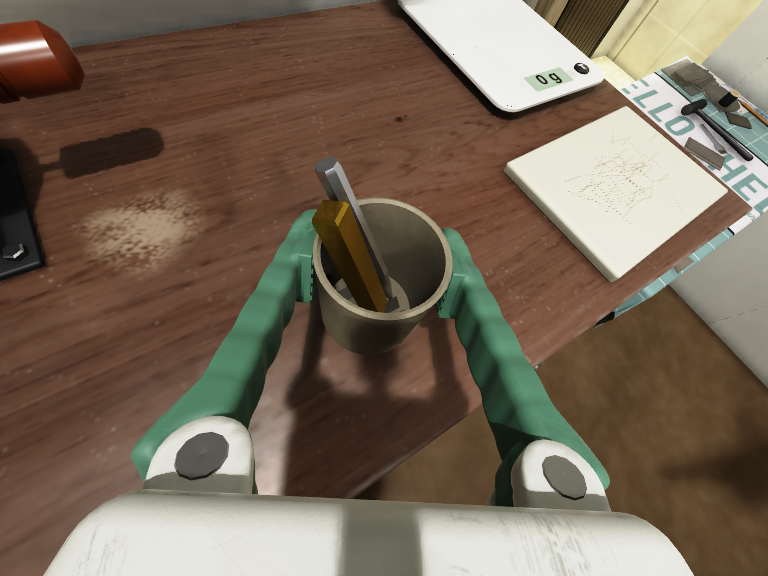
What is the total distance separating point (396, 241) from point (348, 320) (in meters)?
0.057

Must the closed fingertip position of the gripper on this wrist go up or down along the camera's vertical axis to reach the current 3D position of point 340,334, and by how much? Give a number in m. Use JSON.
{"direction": "down", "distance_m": 0.044}

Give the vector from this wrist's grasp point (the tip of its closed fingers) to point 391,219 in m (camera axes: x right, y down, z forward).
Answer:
(0.006, -0.013, -0.014)

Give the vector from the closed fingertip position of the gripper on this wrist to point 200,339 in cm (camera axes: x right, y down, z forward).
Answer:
(-11.5, 5.4, 3.6)

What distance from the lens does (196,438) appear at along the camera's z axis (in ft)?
0.217

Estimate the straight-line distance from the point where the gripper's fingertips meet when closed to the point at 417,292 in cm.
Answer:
3.3

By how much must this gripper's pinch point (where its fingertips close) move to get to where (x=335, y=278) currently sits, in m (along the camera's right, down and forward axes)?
(-0.026, 0.015, 0.018)

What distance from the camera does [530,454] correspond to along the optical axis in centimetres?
7.6

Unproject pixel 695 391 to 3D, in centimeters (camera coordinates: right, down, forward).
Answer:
(106.5, 35.4, 112.5)

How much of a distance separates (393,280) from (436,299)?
0.246ft

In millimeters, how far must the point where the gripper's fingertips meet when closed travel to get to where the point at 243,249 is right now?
121

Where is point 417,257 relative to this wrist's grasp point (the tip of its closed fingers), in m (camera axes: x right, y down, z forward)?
(0.020, 0.005, -0.003)

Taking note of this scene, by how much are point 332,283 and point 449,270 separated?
3.10 inches

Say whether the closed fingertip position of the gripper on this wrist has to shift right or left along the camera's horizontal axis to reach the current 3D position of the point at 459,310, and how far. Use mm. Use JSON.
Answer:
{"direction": "right", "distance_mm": 35}

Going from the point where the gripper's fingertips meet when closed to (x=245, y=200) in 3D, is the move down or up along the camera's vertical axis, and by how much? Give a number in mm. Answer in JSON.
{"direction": "up", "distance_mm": 49}

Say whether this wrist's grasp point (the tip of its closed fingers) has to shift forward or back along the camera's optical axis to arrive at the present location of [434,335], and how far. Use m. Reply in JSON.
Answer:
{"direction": "forward", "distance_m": 0.061}

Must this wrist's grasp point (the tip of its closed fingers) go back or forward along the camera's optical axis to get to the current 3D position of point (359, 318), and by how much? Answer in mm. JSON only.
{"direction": "back", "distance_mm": 44}

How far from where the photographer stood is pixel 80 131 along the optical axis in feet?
0.870

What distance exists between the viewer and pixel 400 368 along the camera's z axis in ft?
0.731

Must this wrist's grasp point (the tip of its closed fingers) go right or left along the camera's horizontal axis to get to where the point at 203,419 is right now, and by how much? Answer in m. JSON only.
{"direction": "left", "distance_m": 0.036}
